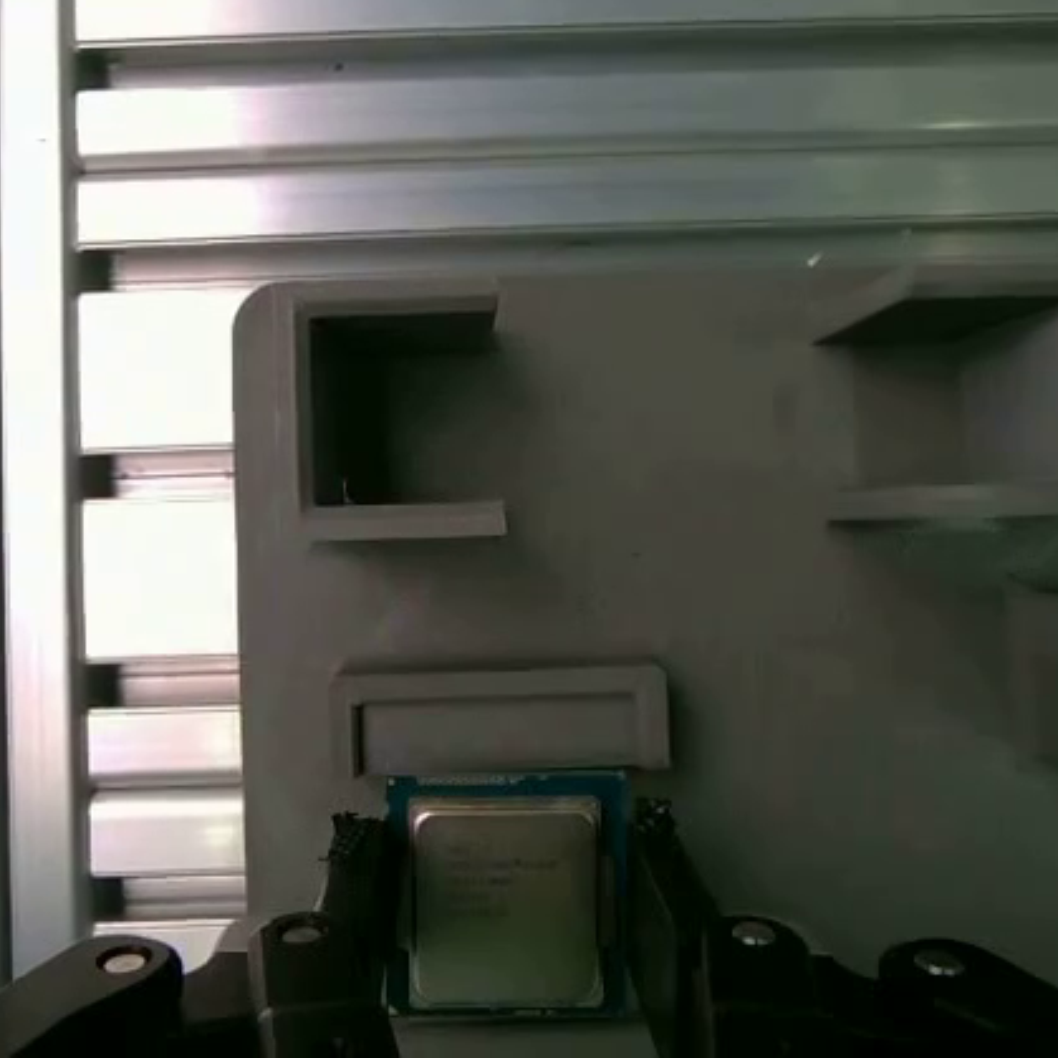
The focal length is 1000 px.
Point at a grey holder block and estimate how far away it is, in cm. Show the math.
Position in the image: (412, 723)
Edges: (334, 725), (667, 716)
Size in the image = √((667 − 334)² + (725 − 716)²) = 333 px
Real size ≈ 5.7 cm
Depth = focal length × real size ÷ size in the image = 1000 × 5.7 ÷ 333 = 17.1 cm
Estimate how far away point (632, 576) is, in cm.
18.4
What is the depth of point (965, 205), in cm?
19.5
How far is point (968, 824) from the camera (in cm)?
18.2
